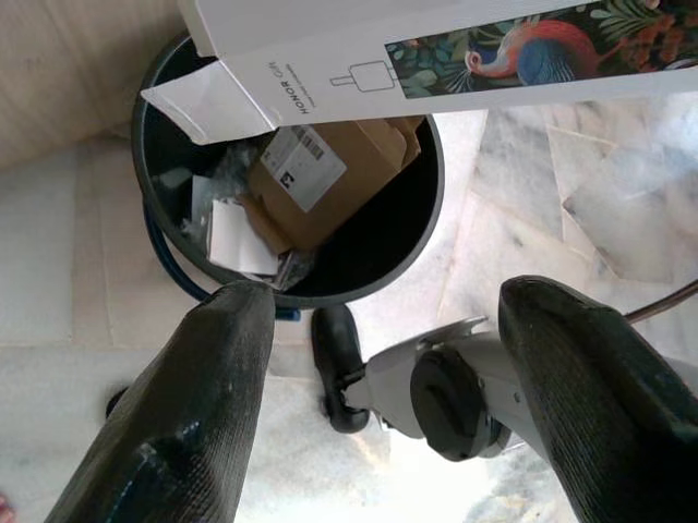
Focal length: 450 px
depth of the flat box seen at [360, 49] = 212 millimetres
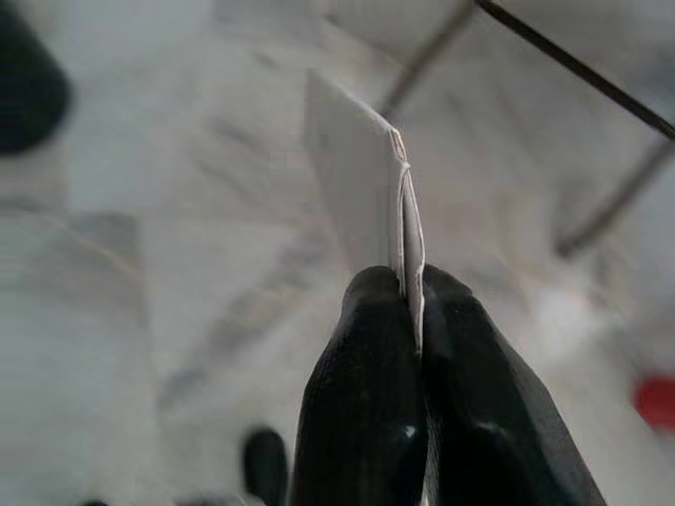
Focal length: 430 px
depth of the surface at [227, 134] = 817 millimetres
